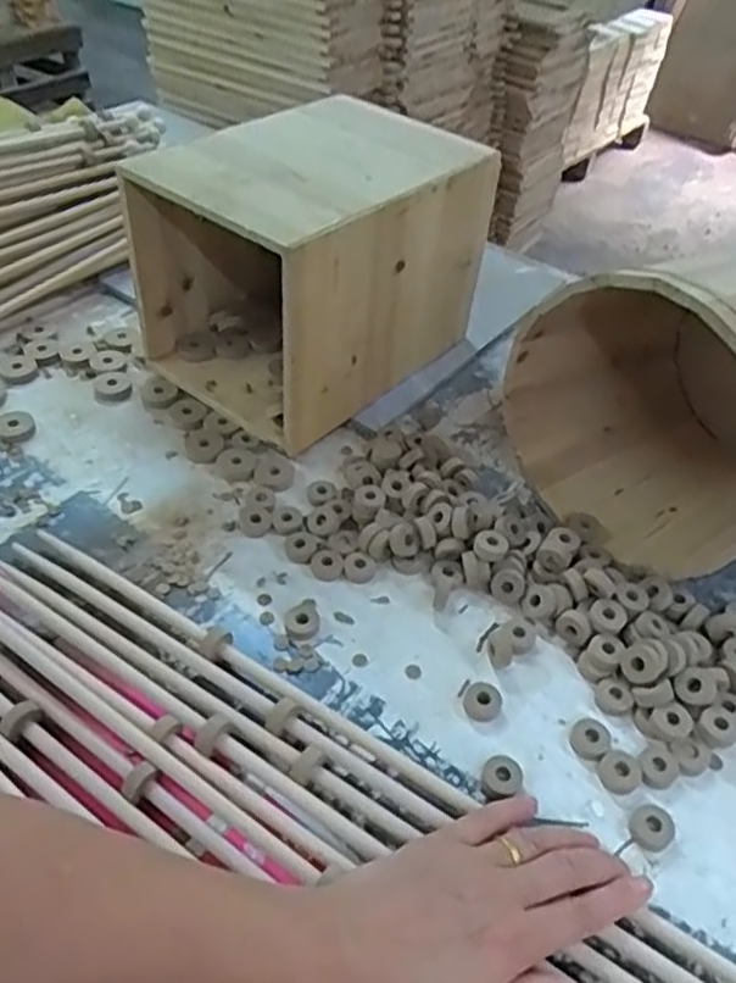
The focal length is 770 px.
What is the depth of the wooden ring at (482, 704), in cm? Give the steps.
Opposite edges: (482, 681), (482, 723)
Real size ≈ 2.8 cm
Size in pixels = 723 − 681 = 42 px
Distance from the camera = focal length × real size / size in pixels = 770 × 2.8 / 42 = 51.3 cm
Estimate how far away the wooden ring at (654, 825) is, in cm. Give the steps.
Opposite edges: (651, 804), (651, 852)
Real size ≈ 2.9 cm
Size in pixels = 852 − 804 = 48 px
Distance from the camera = focal length × real size / size in pixels = 770 × 2.9 / 48 = 46.5 cm
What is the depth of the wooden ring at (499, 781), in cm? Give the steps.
Opposite edges: (499, 754), (499, 800)
Real size ≈ 2.9 cm
Size in pixels = 800 − 754 = 46 px
Distance from the camera = focal length × real size / size in pixels = 770 × 2.9 / 46 = 48.5 cm
